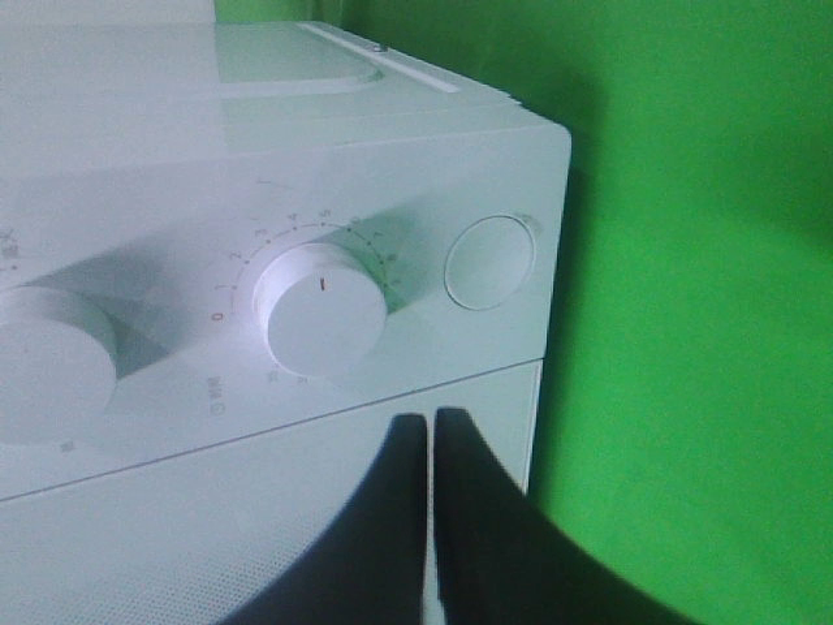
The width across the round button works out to 1.3 inches.
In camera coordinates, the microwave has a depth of 8.1 inches.
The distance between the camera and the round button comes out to 8.4 inches.
